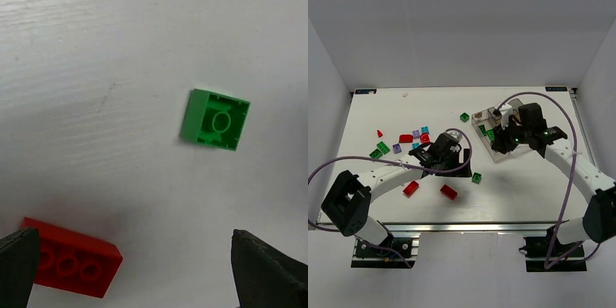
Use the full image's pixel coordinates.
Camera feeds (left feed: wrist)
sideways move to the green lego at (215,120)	48 millimetres right
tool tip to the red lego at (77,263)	78 millimetres
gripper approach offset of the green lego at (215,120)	95 millimetres
